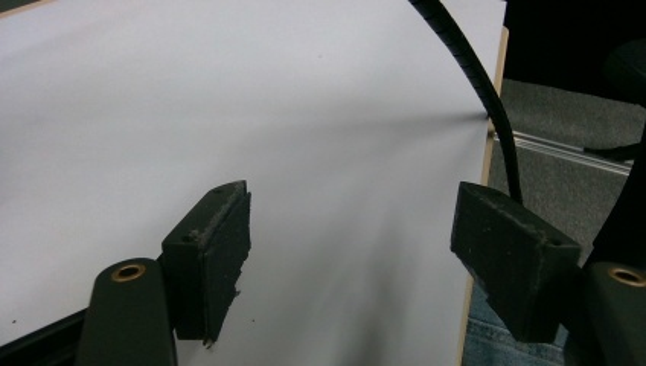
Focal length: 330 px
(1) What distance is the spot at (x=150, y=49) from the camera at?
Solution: It's 12.0 inches away.
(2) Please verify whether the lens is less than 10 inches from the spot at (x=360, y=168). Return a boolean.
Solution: true
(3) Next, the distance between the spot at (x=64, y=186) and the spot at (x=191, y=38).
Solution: Roughly 7.7 inches.
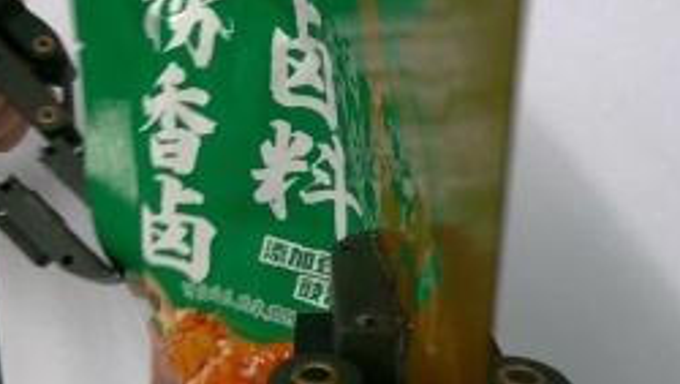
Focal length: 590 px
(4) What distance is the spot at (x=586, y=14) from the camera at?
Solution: It's 11.5 inches away.
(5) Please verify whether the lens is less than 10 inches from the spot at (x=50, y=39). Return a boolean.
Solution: true
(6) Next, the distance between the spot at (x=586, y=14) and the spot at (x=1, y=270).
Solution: Roughly 12.0 inches.
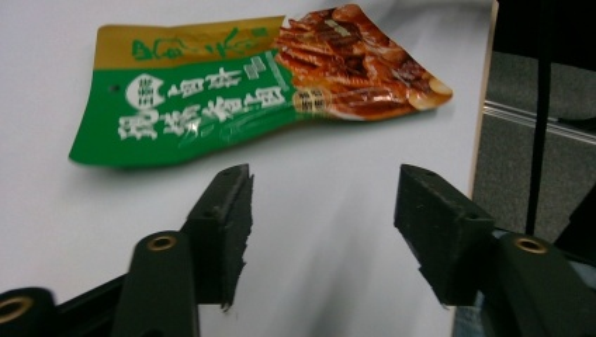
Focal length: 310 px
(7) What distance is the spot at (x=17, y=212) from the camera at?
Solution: It's 6.1 inches away.
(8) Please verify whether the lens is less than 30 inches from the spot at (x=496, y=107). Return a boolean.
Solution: false
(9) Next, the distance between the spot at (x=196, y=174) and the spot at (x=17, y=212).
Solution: Roughly 3.5 inches.
